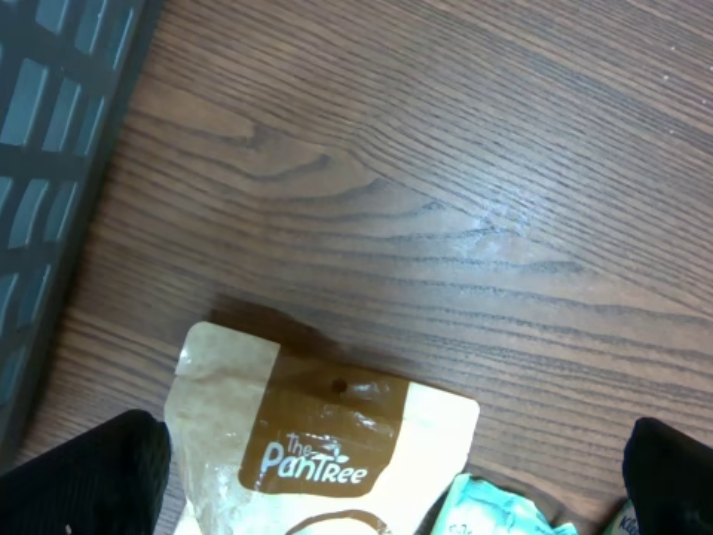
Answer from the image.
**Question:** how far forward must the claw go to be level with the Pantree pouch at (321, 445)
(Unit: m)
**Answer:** Counting only the direction the gripper points, the Pantree pouch at (321, 445) is ahead of the jaw tips by 0.097m.

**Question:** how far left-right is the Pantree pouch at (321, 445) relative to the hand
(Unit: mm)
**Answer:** Measured left/right from the fingertips, the Pantree pouch at (321, 445) sits 32mm to the left.

